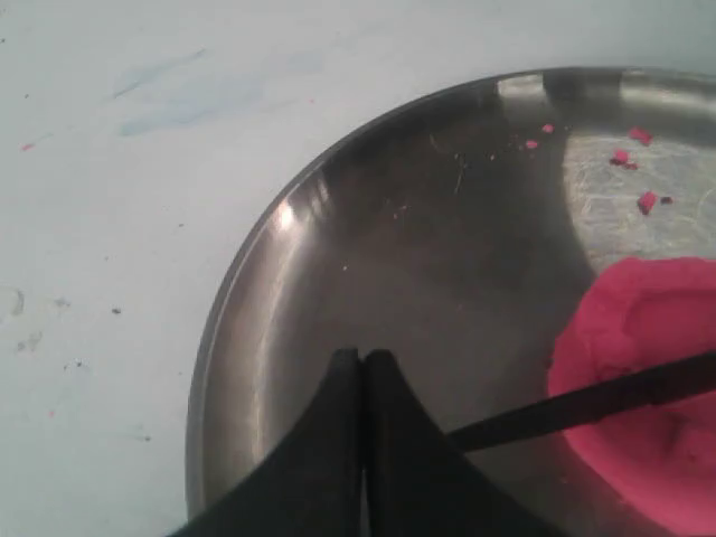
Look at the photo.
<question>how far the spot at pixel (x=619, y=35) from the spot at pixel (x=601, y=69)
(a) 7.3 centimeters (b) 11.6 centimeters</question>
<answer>(a) 7.3 centimeters</answer>
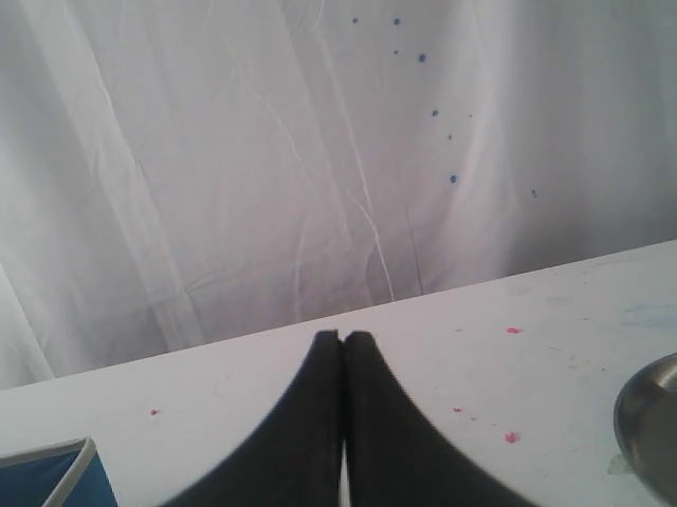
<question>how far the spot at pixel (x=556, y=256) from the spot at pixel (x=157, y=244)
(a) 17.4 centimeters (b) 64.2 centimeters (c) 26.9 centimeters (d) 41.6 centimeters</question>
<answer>(b) 64.2 centimeters</answer>
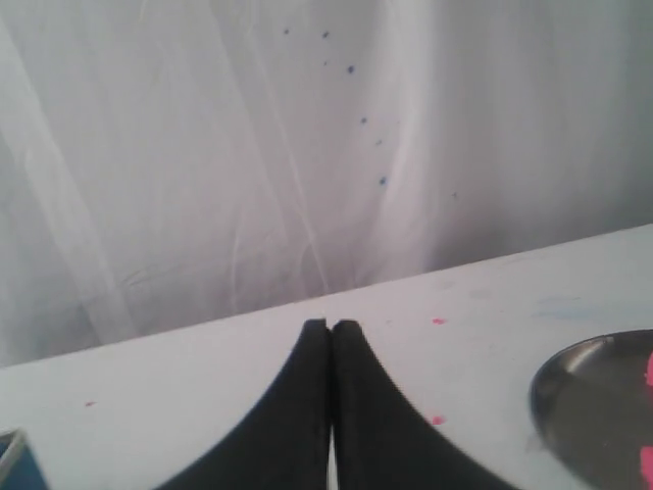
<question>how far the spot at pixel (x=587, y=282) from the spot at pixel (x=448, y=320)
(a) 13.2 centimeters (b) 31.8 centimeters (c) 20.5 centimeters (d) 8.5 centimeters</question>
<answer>(c) 20.5 centimeters</answer>
